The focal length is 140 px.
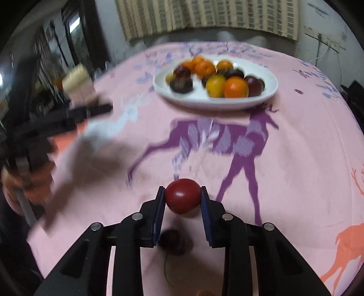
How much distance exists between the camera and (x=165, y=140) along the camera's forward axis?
0.629 feet

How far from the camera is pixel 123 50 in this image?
1095 millimetres

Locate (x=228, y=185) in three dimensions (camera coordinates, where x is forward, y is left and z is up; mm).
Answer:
(140, -48, -33)

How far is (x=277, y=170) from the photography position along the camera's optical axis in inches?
5.31

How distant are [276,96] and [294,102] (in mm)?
42

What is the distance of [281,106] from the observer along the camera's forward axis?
0.20 metres

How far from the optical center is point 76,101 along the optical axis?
0.28 meters

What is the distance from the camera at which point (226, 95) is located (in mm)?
184

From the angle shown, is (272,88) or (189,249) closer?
(189,249)

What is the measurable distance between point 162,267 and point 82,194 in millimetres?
146

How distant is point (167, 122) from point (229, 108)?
3.74 inches

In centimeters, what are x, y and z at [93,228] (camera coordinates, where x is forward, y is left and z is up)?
(6.2, 5.2, -4.3)

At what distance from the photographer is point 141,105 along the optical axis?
255mm

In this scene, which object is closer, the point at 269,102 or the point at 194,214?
the point at 194,214

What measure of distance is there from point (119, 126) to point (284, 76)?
1.441 ft

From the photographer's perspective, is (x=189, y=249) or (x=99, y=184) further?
(x=99, y=184)

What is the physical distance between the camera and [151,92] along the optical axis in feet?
0.92
